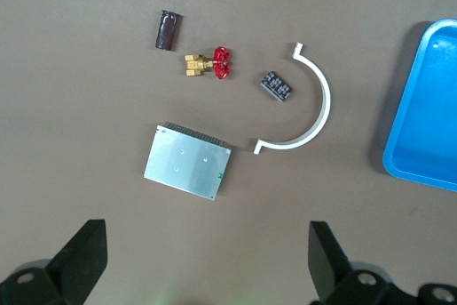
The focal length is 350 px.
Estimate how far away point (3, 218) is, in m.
0.673
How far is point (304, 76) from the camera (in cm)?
58.0
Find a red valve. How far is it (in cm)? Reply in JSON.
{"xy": [221, 60], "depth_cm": 54.2}
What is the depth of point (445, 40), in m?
0.552
